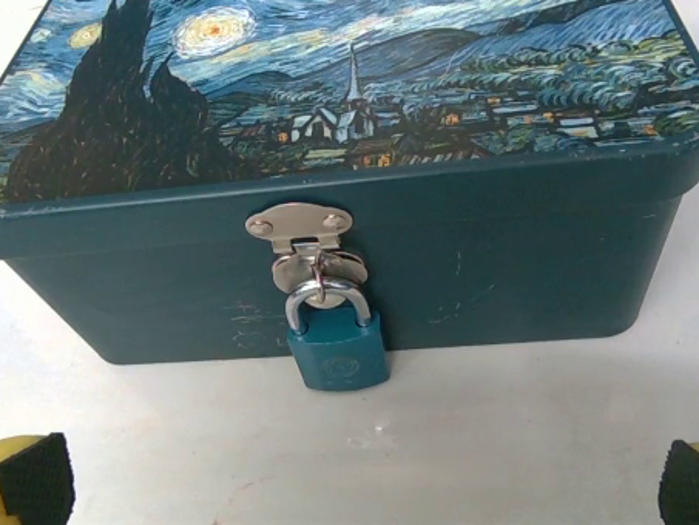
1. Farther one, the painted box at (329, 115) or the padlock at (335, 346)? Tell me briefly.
The more distant is the padlock.
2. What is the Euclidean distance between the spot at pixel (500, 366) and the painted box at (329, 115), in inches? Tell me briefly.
Best guess: 3.4 inches.
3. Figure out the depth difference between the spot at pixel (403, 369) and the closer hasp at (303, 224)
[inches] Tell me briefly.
by 1.9 inches
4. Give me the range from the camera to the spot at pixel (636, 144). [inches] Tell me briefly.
That's 4.5 inches.
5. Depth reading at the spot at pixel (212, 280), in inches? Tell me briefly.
Estimated at 5.9 inches.
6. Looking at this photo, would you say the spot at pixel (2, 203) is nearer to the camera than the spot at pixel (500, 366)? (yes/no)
Yes.
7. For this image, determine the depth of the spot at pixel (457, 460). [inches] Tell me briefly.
About 6.2 inches.
